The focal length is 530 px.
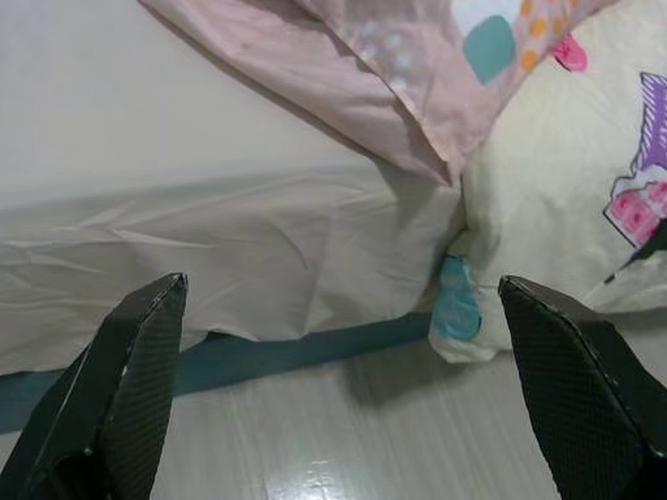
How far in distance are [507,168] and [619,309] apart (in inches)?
13.21

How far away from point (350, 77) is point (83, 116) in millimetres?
216

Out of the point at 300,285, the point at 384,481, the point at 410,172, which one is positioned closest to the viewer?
the point at 410,172

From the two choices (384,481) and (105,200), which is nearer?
(105,200)

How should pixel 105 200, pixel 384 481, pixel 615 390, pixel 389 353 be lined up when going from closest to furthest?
pixel 615 390 → pixel 105 200 → pixel 384 481 → pixel 389 353

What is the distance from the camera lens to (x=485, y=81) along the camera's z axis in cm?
38.5

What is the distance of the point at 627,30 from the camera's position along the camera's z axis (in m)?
0.56

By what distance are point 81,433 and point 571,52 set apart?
55.7cm

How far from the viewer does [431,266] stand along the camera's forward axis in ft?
1.76

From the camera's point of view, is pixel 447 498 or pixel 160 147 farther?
pixel 447 498

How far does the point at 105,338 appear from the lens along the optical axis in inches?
3.17

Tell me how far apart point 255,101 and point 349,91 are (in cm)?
8.2

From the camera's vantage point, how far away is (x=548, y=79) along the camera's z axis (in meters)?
0.47

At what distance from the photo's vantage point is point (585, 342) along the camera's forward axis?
3.25 inches

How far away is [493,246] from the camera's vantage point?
464 mm

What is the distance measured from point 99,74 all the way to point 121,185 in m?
0.11

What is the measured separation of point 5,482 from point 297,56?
1.358ft

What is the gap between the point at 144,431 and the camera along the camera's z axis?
0.08m

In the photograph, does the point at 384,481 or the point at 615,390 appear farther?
the point at 384,481

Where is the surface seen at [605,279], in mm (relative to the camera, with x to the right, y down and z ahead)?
(292, 31, 560)

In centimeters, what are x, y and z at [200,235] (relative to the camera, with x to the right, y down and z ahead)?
(-10.3, -1.2, 40.5)

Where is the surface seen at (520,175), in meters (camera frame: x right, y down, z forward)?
(0.162, -0.064, 0.443)

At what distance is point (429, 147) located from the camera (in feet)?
1.29
